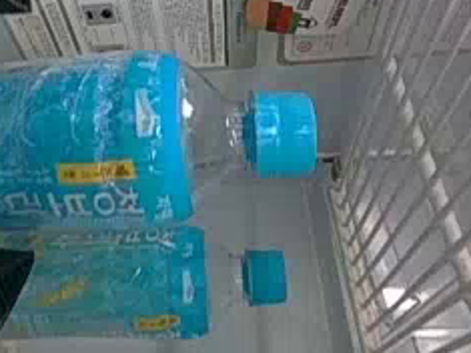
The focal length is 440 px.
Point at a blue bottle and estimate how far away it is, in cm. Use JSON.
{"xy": [87, 143], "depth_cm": 13.4}
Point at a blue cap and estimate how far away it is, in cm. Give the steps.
Position in the image: (263, 265)
Opposite edges: (264, 251), (264, 303)
Span in pixels = 303 − 251 = 52 px
Physical span ≈ 2.8 cm
Distance = focal length × physical span ÷ span in pixels = 440 × 2.8 ÷ 52 = 23.7 cm
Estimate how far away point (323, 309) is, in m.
0.369
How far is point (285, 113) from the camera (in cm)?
14.9
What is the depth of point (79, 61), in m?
0.151
